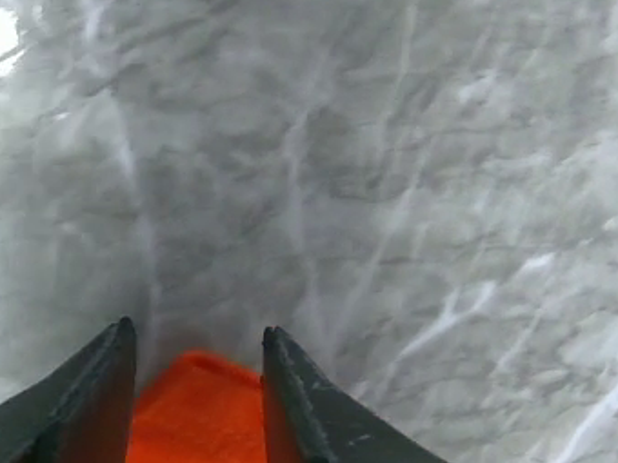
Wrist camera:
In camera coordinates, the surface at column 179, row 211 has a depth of 145 mm.
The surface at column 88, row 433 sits 99 mm from the camera.
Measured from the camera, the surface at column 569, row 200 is 170 mm away.
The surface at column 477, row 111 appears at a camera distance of 158 mm.
